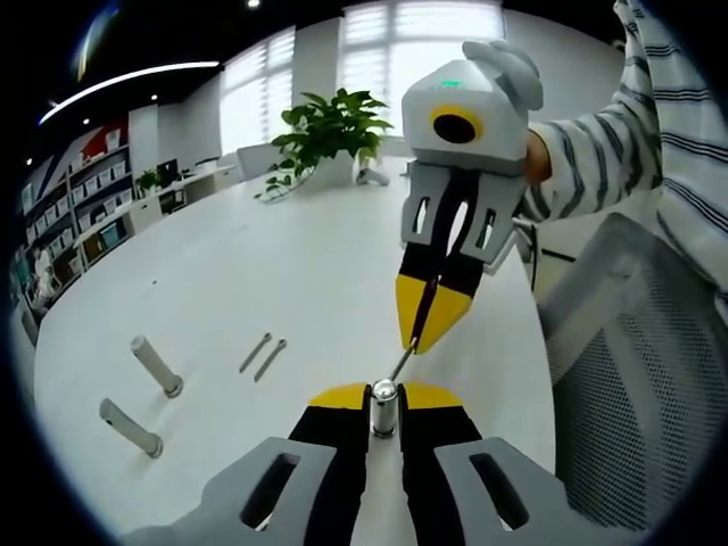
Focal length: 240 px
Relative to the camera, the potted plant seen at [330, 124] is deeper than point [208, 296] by 14.6 in.
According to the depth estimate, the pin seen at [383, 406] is 4.6 in from the camera.
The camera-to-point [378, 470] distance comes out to 4.8 in.
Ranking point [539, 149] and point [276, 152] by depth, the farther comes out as point [276, 152].
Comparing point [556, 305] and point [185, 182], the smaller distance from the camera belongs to point [556, 305].
